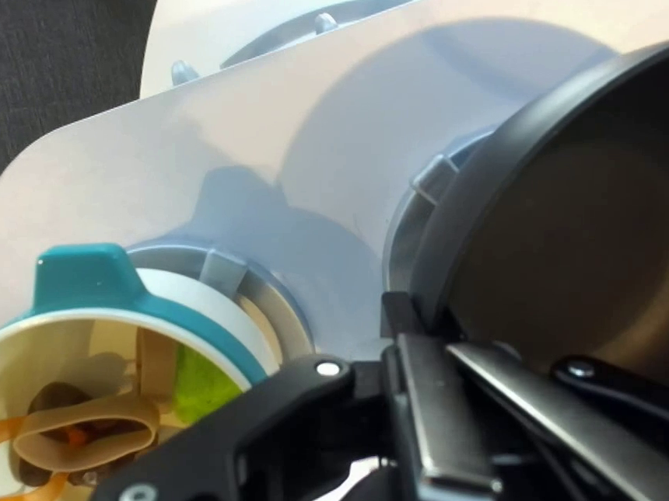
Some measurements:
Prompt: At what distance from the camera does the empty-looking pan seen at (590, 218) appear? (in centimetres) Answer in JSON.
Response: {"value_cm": 20.4}

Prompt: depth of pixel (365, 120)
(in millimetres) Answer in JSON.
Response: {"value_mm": 246}

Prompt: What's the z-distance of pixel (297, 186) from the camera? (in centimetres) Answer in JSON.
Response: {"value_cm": 25.2}

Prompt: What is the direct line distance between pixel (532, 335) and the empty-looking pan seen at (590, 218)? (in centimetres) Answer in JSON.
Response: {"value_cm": 4.7}

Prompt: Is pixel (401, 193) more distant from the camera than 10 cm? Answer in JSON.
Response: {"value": true}

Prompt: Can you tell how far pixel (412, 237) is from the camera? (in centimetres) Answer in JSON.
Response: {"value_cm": 24.5}

